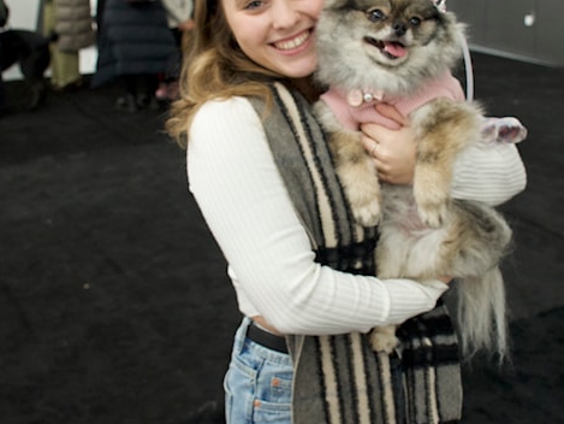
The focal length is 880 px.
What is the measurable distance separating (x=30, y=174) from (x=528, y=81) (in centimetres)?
486

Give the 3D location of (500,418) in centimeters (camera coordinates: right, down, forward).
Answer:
(70, 66, 286)

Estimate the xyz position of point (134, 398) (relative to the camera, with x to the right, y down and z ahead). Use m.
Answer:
(-0.49, 0.62, 3.04)

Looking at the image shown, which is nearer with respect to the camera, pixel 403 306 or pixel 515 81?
pixel 403 306

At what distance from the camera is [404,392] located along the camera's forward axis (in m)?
1.44

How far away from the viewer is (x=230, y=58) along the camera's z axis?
1.34 metres

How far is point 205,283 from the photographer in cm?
390

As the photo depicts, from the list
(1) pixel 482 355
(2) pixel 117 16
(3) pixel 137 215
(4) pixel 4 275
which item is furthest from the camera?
(2) pixel 117 16

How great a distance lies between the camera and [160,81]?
746cm

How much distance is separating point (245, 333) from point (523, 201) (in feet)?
12.2

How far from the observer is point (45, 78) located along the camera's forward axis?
826 centimetres

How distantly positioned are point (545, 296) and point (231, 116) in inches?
109

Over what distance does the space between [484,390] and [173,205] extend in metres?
2.37

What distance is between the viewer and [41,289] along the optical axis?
389cm

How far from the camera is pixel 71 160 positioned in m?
5.78

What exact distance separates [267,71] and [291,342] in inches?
16.1

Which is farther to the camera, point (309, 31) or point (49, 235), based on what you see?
point (49, 235)

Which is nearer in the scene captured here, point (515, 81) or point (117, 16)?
point (117, 16)

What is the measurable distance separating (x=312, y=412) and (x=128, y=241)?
3.18 meters

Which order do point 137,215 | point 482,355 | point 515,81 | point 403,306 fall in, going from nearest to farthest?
point 403,306 → point 482,355 → point 137,215 → point 515,81

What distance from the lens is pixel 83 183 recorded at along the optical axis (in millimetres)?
5316

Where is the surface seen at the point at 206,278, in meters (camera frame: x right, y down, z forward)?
(-0.33, 0.29, 3.95)

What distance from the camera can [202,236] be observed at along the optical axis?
4422 millimetres
